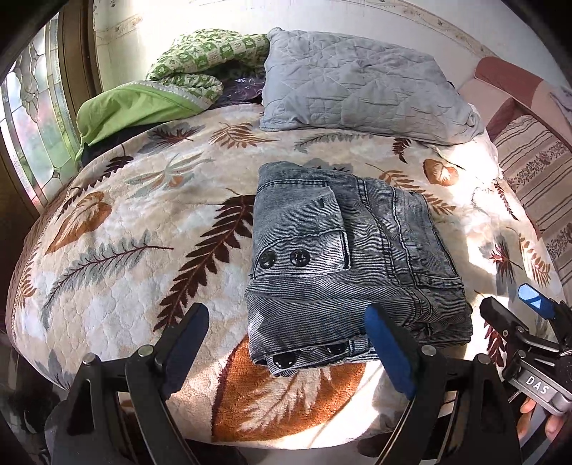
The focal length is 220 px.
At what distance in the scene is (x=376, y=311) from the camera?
3.88 inches

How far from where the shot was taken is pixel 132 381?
0.05 m

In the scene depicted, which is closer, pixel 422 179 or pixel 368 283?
pixel 368 283

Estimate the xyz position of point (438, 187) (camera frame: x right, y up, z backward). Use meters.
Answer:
(0.309, 0.117, -0.354)

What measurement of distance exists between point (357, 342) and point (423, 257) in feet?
0.40

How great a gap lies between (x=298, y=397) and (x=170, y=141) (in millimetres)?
555

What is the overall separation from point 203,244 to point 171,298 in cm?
7.2

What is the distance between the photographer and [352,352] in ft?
0.42

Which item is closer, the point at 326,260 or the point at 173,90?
the point at 326,260

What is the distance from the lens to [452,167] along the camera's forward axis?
0.43 metres

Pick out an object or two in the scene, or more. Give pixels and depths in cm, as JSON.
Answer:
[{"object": "bed", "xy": [118, 258], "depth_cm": 21.5}]

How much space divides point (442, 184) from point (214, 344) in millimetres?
498

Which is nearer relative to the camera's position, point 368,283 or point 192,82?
point 368,283

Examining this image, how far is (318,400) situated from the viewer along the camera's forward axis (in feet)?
0.49

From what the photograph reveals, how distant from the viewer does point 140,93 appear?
35.8cm

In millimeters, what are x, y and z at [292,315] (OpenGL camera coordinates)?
(5, -43, -132)

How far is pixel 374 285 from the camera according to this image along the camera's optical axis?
150 mm

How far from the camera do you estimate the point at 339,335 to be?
124 millimetres
